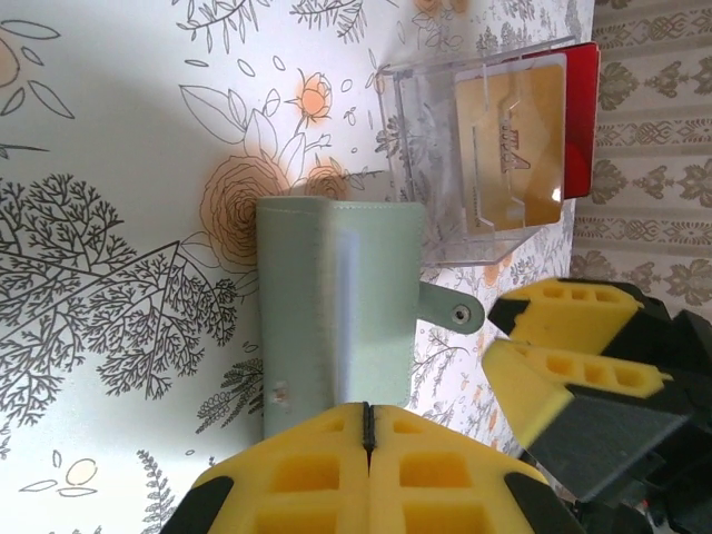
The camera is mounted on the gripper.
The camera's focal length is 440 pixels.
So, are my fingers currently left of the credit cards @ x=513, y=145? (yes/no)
yes
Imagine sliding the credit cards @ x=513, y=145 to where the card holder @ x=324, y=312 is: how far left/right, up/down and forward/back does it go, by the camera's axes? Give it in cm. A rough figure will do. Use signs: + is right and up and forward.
-9, -8, -8
